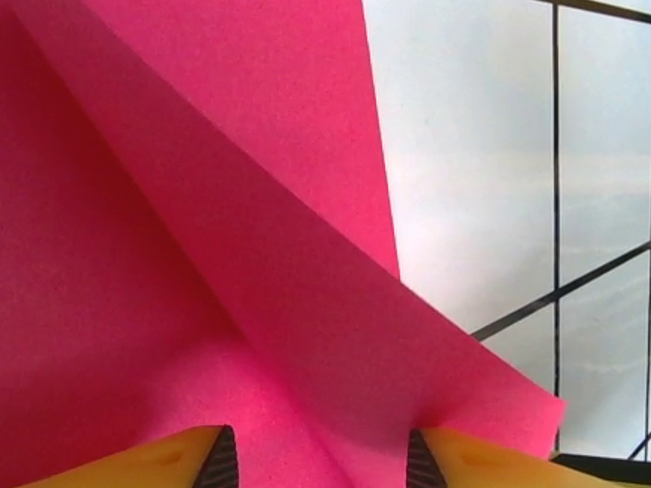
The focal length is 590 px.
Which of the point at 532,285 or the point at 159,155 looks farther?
the point at 532,285

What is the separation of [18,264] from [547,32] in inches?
6.75

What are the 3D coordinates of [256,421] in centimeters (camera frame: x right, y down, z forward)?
(-1.4, 3.5, 11.6)

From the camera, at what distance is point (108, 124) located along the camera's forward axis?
8.5 cm

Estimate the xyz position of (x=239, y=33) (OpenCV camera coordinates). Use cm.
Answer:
(-1.6, -3.8, 10.6)

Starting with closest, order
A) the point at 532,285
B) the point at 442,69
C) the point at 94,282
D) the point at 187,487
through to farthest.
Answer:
1. the point at 187,487
2. the point at 94,282
3. the point at 442,69
4. the point at 532,285

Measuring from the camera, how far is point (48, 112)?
0.278 feet

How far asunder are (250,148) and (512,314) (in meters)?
0.115

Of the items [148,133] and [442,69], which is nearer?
[148,133]

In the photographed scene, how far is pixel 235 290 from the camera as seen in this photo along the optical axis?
9.9 cm

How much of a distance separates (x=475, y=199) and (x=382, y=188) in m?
0.042

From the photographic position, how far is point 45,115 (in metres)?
0.084

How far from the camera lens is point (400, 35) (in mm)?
139

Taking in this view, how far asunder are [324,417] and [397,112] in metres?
0.072

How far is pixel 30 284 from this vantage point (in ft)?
0.279

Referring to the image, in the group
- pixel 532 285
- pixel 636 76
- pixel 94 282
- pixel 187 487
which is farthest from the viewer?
pixel 636 76

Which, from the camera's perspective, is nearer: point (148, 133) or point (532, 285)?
point (148, 133)

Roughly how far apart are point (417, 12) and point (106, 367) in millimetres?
107

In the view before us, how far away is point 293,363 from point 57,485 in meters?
0.045

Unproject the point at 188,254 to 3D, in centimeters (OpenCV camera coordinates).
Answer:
(-2.3, 0.2, 10.0)

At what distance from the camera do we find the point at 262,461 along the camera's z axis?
4.66 inches

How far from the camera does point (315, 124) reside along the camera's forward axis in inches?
4.76

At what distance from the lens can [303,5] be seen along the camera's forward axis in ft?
0.381
